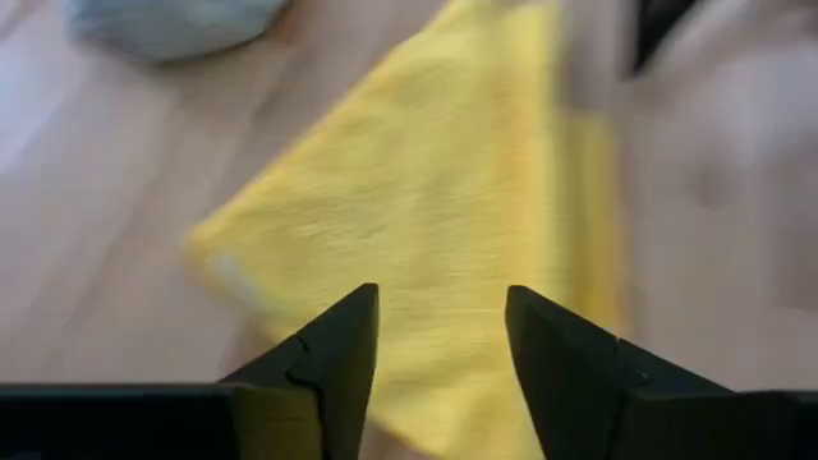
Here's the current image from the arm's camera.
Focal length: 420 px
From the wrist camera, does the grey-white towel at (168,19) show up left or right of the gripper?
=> Left.
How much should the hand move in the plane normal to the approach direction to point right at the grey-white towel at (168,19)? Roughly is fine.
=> Left 0.14 m / up 0.09 m.
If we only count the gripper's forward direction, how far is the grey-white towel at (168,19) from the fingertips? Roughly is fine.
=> 0.14 m.
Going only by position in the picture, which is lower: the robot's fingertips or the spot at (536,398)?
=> The spot at (536,398).
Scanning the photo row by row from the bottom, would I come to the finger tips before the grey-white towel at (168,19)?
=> Yes.
